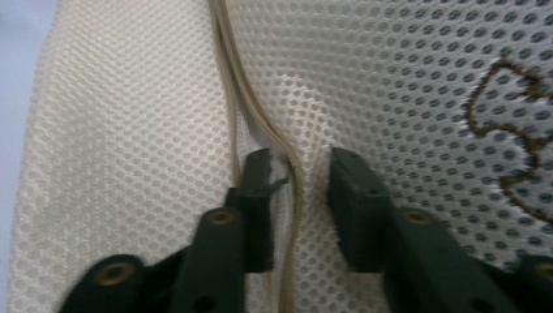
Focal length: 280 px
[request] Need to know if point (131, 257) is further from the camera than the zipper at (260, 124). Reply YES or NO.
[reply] NO.
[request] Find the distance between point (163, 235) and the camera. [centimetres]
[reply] 8.8 centimetres.
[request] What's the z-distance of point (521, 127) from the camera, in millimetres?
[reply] 67 millimetres.
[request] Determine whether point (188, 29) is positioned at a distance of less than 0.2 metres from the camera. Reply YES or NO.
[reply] YES.
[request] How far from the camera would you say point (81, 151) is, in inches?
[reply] 3.6 inches.
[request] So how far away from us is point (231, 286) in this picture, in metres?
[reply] 0.052 metres.
